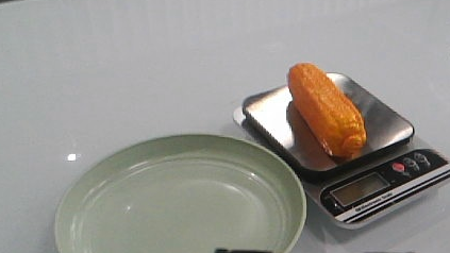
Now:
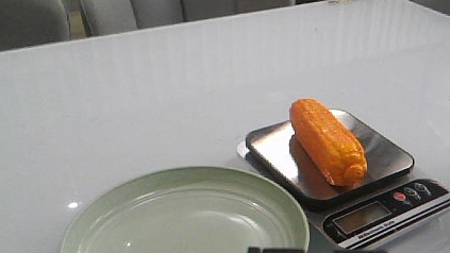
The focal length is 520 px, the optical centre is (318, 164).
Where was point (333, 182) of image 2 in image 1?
[331, 152]
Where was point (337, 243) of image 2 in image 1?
[334, 216]
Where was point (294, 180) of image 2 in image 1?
[291, 149]
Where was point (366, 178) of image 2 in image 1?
[365, 148]
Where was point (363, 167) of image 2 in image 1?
[362, 138]
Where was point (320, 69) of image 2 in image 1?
[320, 26]
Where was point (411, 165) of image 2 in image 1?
[411, 134]
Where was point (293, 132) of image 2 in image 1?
[290, 98]
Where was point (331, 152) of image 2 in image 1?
[329, 122]
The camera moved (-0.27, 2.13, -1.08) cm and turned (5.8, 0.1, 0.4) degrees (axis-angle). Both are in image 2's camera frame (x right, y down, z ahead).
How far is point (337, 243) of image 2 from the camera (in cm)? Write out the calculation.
In image 1: (334, 216)
Lens distortion: small
With the camera's turn undone = (334, 216) rotated by (-5.8, -0.1, -0.4) degrees = (334, 270)
Disparity in y = 270 - 243 = 27 px
Pixels from centre = 270 - 164 = 106 px
Depth = (focal length * move down - pixels from centre * move ahead) / disparity = (520 * 2.13 - 106 * (-1.08)) / 27 = (1107.6 - (-114.48)) / 27 = 1222.08 / 27 = 45.3 cm
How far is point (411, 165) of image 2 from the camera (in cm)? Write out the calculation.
In image 1: (411, 134)
Lens distortion: small
With the camera's turn undone = (411, 134) rotated by (-5.8, -0.1, -0.4) degrees = (410, 186)
Disparity in y = 186 - 165 = 21 px
Pixels from centre = 186 - 164 = 22 px
Depth = (focal length * move down - pixels from centre * move ahead) / disparity = (520 * 2.13 - 22 * (-1.08)) / 21 = (1107.6 - (-23.76)) / 21 = 1131.36 / 21 = 53.9 cm
